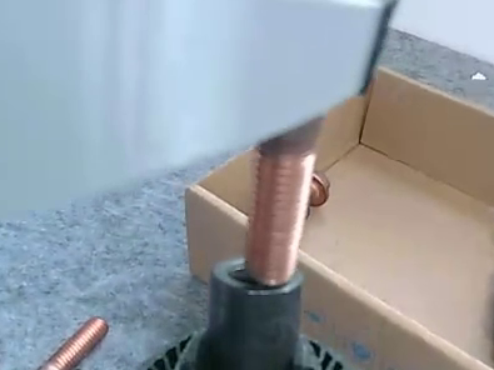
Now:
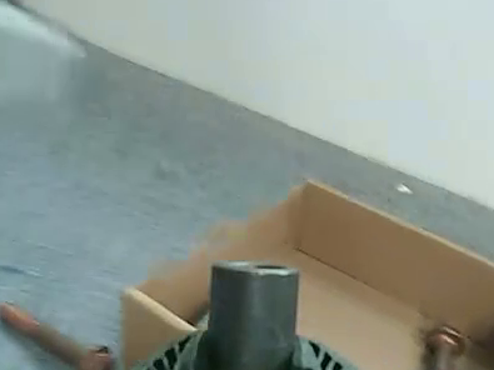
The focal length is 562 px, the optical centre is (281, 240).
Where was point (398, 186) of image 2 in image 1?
[477, 75]
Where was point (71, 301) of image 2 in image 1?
[135, 203]
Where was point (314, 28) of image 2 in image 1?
out of view
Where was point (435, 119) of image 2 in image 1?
out of view
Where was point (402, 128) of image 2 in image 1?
[483, 7]
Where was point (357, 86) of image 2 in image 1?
out of view
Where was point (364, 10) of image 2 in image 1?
out of view
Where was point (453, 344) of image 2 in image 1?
out of view
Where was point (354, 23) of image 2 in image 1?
out of view
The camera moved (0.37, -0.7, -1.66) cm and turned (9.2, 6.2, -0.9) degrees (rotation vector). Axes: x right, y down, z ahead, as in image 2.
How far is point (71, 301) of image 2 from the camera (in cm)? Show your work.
Match in image 1: (135, 203)
Lens distortion: small
Corrected for the turn = (135, 203) rotated by (-9.2, -6.2, 0.9) degrees = (67, 291)
Parallax in y = 291 − 301 = -10 px
Pixels from centre = 291 − 240 = 51 px
Depth = (focal length × move down − pixels from centre × move ahead) ÷ parallax = (562 × (-0.7) − 51 × (-1.66)) ÷ (-10) = (-393.4 − (-84.66)) ÷ (-10) = -308.74 ÷ (-10) = 30.9 cm
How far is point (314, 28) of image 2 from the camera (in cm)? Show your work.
Match in image 1: out of view, so can't triangulate
Estimated depth ≈ 49.0 cm
